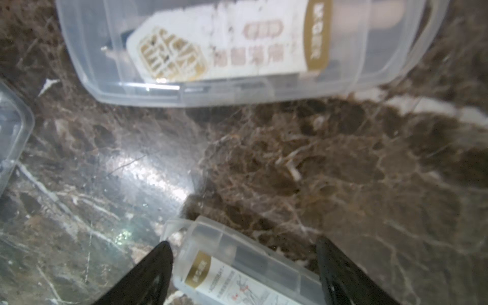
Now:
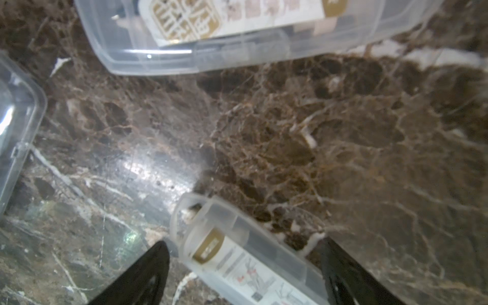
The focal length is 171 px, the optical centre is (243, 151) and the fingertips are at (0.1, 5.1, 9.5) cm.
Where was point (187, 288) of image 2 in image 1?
out of view
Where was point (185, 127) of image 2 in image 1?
[174, 154]
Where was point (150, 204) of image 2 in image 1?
[137, 224]
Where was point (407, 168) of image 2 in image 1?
[386, 204]
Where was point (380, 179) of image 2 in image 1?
[361, 213]
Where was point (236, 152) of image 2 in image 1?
[223, 180]
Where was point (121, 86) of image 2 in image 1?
[110, 110]
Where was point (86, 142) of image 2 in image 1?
[74, 161]
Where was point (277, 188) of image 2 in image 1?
[262, 216]
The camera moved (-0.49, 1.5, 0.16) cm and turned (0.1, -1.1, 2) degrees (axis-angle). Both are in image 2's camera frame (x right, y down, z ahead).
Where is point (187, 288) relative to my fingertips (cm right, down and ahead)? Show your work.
Same point in image 1: out of view, so can't triangulate
Depth ~ 12.7 cm
Right of the camera ~ -4.2 cm
Down from the camera ~ 9.5 cm
Offset = (right, down, depth) - fingertips = (-4.2, 9.5, 12.7) - (0.1, 5.1, 9.5) = (-4.3, 4.4, 3.2) cm
Between the fingers? no
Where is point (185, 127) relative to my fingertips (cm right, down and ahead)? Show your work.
Same point in image 1: (174, 154)
Lens distortion: small, but non-square pixels can throw off triangulation
Depth ~ 9.4 cm
Right of the camera = (x - centre x) * depth / focal length = (185 - 243) * 9.4 / 171 = -3.2 cm
Down from the camera = (y - centre y) * depth / focal length = (127 - 151) * 9.4 / 171 = -1.3 cm
Offset = (right, down, depth) - fingertips = (-3.2, -1.3, 9.4) - (0.1, 5.1, 9.5) = (-3.3, -6.4, -0.1) cm
Between the fingers? no
